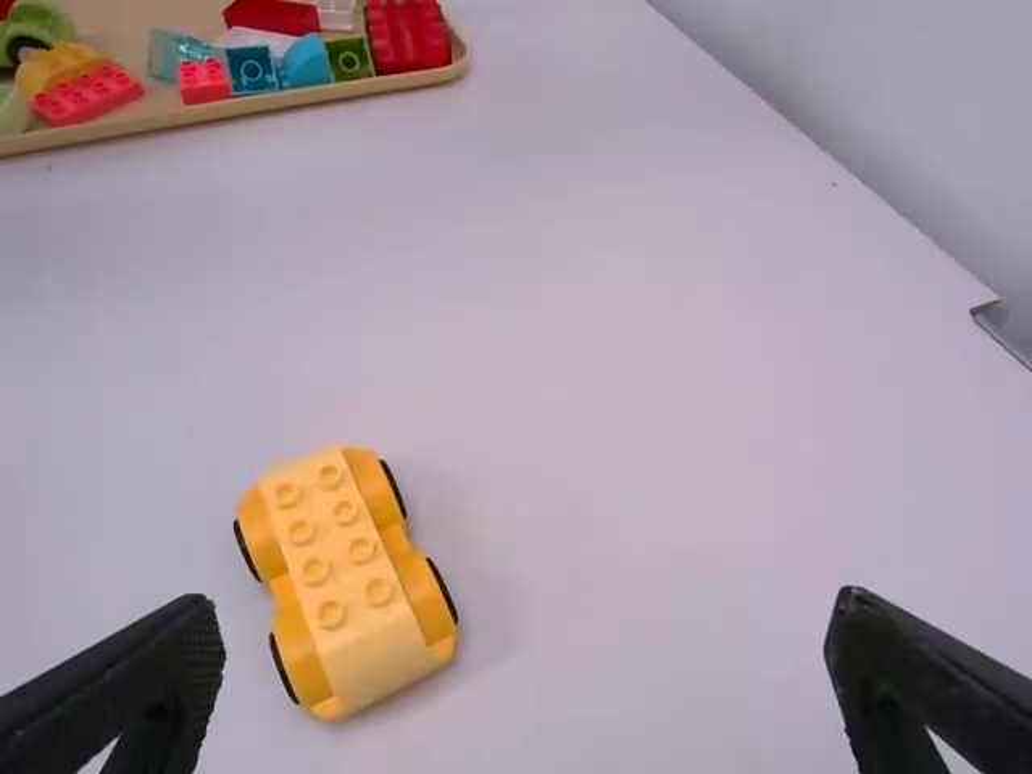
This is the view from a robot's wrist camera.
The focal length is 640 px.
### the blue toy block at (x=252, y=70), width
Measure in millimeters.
31 mm

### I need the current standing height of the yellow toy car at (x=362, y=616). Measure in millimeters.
43 mm

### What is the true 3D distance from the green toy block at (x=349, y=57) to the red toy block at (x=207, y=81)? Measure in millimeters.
98 mm

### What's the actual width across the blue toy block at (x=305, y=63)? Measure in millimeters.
32 mm

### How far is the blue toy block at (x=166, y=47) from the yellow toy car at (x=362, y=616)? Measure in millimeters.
455 mm

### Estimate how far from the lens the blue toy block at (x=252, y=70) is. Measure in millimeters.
441 mm

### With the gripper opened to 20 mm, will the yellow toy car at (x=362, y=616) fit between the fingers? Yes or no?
no

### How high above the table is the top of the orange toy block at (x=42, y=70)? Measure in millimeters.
23 mm

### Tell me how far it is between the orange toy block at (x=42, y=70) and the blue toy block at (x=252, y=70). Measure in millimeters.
137 mm

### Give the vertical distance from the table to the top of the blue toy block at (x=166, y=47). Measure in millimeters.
27 mm

